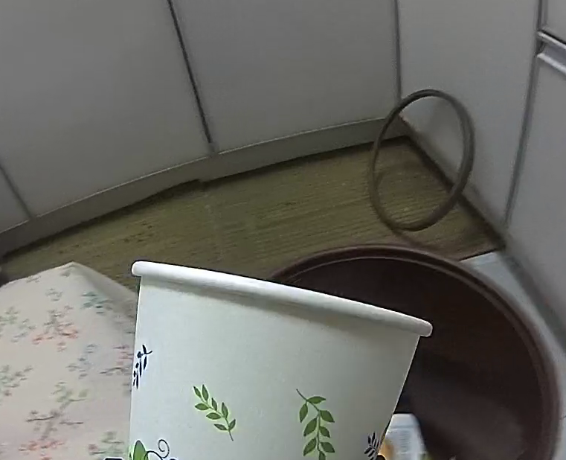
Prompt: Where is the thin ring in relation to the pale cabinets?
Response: The ring is next to the cabinets, near the corner where they meet.

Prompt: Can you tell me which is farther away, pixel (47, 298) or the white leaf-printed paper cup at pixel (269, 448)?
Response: Pixel (47, 298) is more distant.

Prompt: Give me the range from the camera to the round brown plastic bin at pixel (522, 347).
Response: The camera is 30.1 centimeters from the round brown plastic bin at pixel (522, 347).

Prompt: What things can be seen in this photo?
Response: A paper cup, a round brown bin, a thin ring, floral-patterned material, pale cabinet panels and a brownish floor are in view.

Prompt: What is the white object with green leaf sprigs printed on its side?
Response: It is a paper cup.

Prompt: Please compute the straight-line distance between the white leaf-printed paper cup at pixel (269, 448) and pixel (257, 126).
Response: 87.0 centimeters or so.

